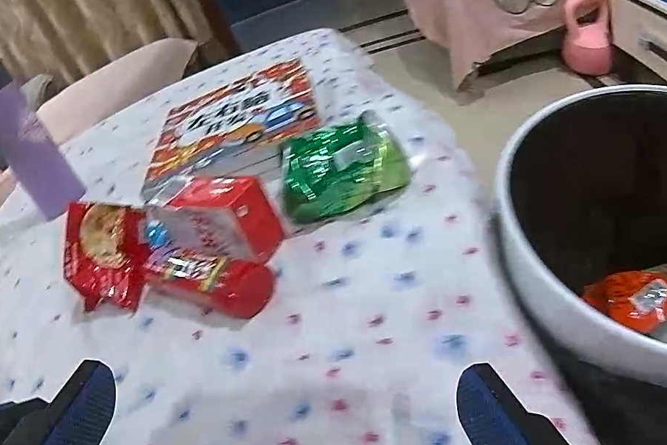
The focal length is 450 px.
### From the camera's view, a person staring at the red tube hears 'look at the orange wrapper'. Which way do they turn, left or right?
Right

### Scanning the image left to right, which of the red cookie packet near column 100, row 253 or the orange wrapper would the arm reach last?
The orange wrapper

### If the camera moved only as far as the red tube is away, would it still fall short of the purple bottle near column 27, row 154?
Yes

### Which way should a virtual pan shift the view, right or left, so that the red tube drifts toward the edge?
Right

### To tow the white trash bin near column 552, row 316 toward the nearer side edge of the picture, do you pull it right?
Yes

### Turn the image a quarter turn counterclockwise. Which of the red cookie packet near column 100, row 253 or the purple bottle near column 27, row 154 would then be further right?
The red cookie packet

